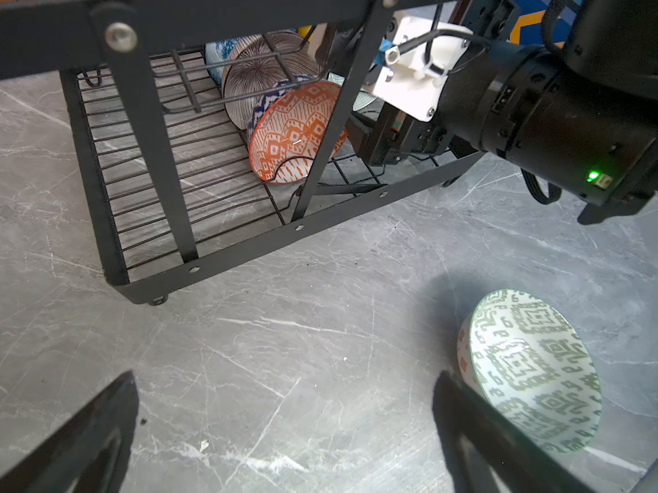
Prompt: Horizontal position check: is the green-white patterned bowl at 527,365 right or left of the dish rack at 88,13 in the image?
Response: right

Prompt: Against the dish rack at 88,13, is the green-white patterned bowl at 527,365 down or up in the picture?
Response: down

Prompt: Thinking about the dish rack at 88,13, would the green-white patterned bowl at 527,365 need to go farther away from the camera or closer to the camera to end up in the same spot?
Response: closer

